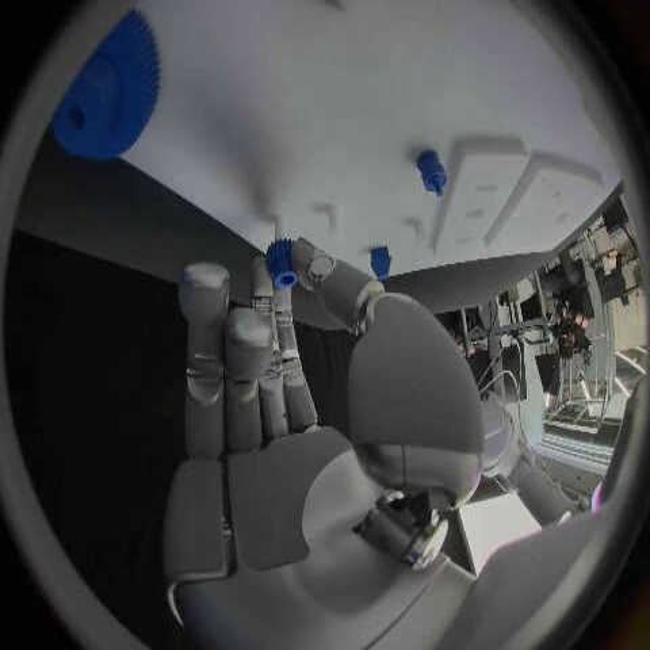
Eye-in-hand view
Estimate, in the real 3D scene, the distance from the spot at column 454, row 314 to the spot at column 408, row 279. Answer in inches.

50.2 in

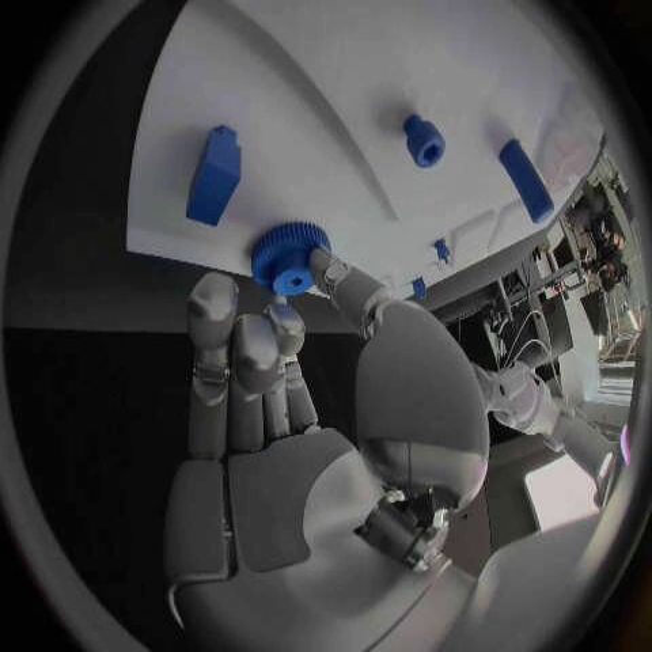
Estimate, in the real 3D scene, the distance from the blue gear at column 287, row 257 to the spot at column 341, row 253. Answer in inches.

2.2 in

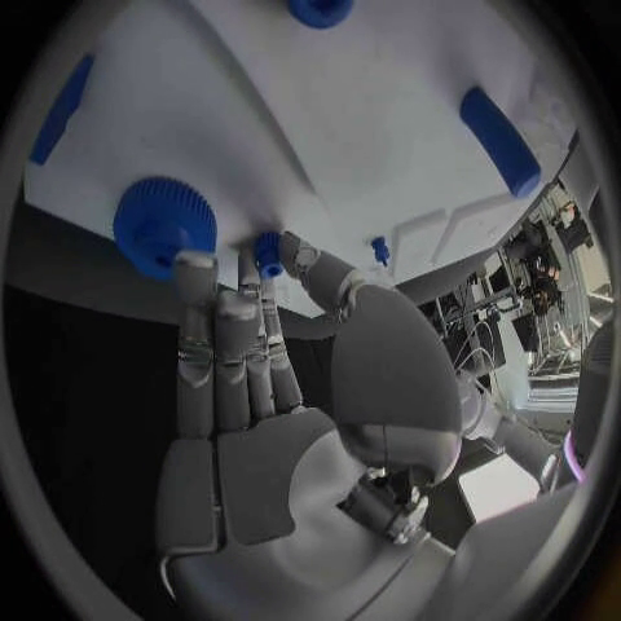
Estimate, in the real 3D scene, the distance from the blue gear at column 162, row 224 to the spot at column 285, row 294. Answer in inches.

6.3 in

